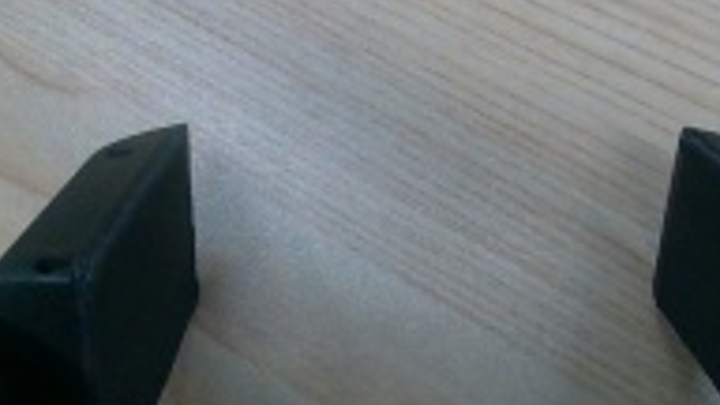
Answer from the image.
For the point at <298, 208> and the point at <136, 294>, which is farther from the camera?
The point at <298, 208>, it's more distant.
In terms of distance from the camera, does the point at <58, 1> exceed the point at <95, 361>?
yes
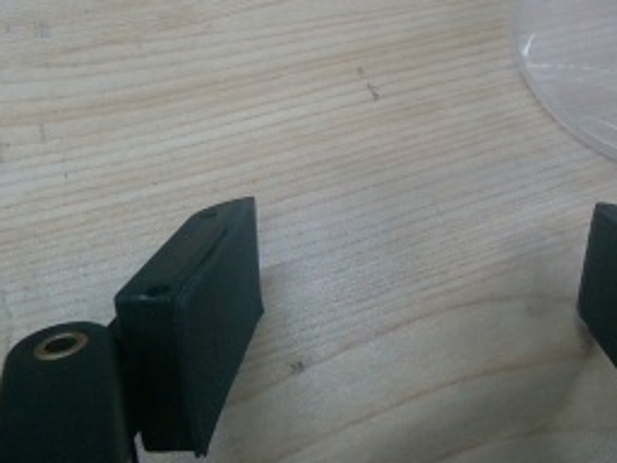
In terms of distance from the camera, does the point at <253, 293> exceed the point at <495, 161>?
no
